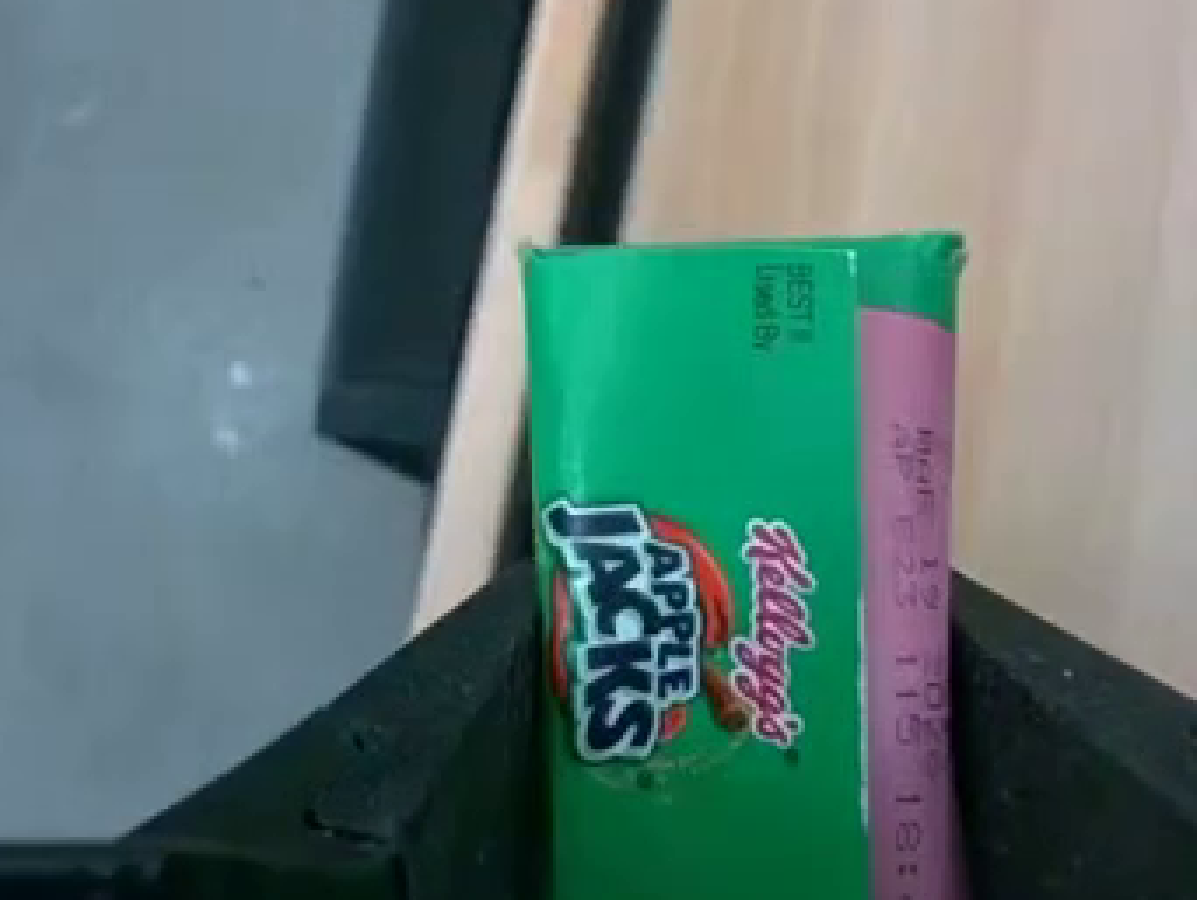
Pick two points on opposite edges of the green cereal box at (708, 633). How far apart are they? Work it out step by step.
Real size: about 2.9 cm
Opposite edges: (547, 633), (946, 633)
Size in the image = 946 - 547 = 399 px
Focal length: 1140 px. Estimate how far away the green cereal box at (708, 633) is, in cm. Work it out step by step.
Distance from the camera = focal length * real size / size in the image = 1140 * 2.9 / 399 = 8.3 cm
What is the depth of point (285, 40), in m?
1.225
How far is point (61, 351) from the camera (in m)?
1.219
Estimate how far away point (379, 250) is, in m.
0.670
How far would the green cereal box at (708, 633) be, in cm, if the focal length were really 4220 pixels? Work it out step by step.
Distance from the camera = focal length * real size / size in the image = 4220 * 2.9 / 399 = 30.7 cm
